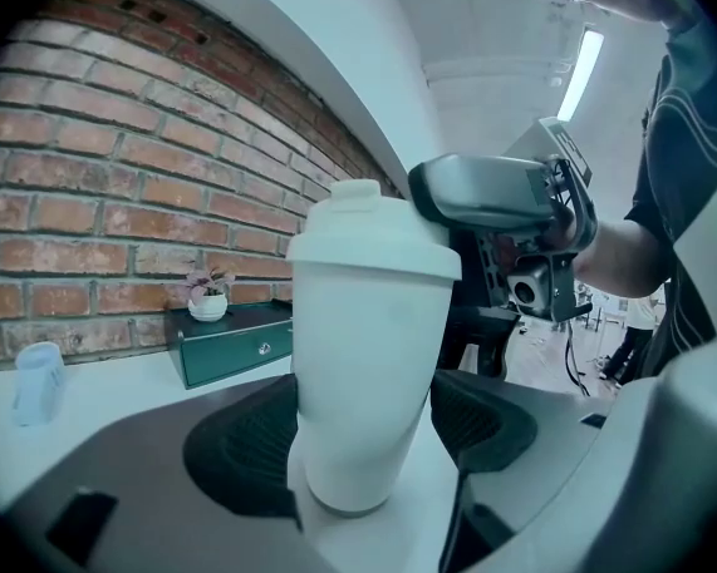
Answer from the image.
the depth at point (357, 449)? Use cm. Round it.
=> 7cm.
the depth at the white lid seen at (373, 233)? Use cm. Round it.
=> 6cm.
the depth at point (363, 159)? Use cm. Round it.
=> 72cm.
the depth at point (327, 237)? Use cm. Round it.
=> 6cm.
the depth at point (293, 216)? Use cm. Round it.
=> 47cm.
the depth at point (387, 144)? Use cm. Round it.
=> 62cm.
